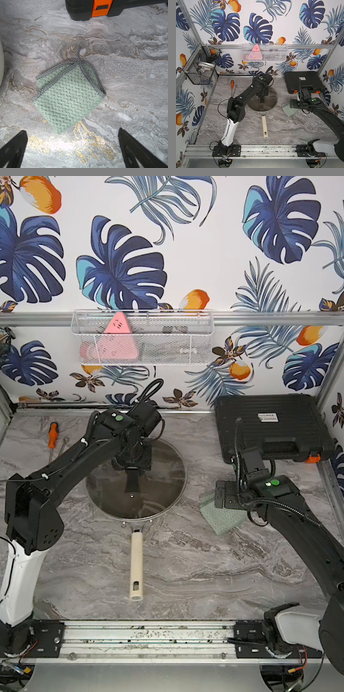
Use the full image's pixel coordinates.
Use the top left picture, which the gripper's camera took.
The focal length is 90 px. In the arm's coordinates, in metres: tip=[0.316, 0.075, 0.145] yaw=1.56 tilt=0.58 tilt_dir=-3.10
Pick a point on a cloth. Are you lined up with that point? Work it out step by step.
Cloth: pixel (68, 100)
Spot straight below the gripper: (75, 112)
Offset right in the picture ≈ -0.017 m
Offset up in the picture ≈ 0.025 m
Picture right, in the arm's axes = (cos(yaw), sin(yaw)) = (cos(1.56), sin(1.56)) = (0.011, 1.000)
Picture up, in the arm's axes = (-sin(yaw), cos(yaw)) = (-1.000, 0.011)
Move = offset right * picture right + offset up * picture up = -0.017 * (0.011, 1.000) + 0.025 * (-1.000, 0.011) = (-0.025, -0.017) m
Target = tip + move = (0.316, 0.075) + (-0.025, -0.017) = (0.291, 0.058) m
Distance to move = sqrt((-0.025)^2 + (-0.017)^2) = 0.030 m
Lined up (within 0.02 m)? 0.030 >= 0.02, so no
